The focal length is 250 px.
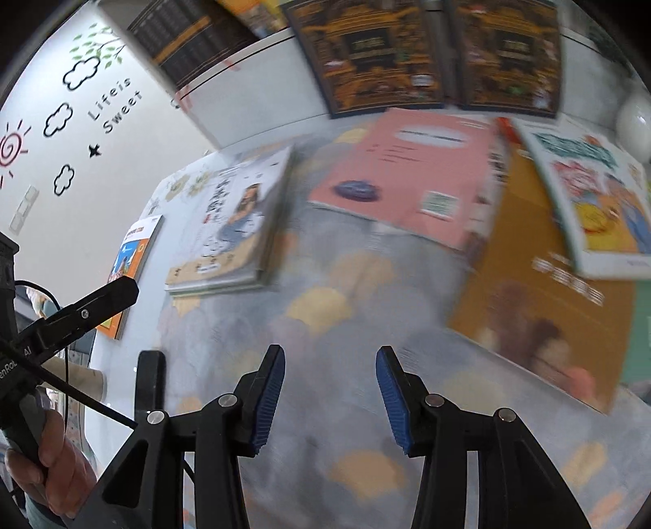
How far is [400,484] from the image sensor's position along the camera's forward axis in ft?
0.46

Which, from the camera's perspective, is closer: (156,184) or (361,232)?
(361,232)

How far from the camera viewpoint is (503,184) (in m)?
0.20

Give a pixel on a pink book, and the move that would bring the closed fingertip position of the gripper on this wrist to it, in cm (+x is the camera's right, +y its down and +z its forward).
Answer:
(411, 175), offset (8.6, -15.6, 10.5)

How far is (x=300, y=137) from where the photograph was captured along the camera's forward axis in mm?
368

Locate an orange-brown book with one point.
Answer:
[545,301]

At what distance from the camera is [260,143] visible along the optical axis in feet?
1.35

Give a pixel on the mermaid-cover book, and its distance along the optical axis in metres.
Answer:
(232, 228), 0.275 metres

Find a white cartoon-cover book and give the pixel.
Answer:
(590, 195)

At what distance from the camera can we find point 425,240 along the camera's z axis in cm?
20.8

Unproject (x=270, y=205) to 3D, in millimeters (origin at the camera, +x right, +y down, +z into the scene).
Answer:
(-65, -94, 266)

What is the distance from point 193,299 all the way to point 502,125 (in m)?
0.48

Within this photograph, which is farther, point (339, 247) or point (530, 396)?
point (339, 247)

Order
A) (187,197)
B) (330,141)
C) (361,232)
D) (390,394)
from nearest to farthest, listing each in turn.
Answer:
(390,394)
(361,232)
(330,141)
(187,197)

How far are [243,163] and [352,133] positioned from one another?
0.578 feet

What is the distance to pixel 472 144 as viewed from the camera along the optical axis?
0.23m

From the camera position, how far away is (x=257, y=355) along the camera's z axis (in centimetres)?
22.4

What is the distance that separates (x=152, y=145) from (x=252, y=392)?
6.177ft

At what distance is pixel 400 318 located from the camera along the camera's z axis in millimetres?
192

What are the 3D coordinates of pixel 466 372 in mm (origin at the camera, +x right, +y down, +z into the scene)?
(101, 61, 157)

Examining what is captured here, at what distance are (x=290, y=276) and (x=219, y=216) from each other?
14.7 cm
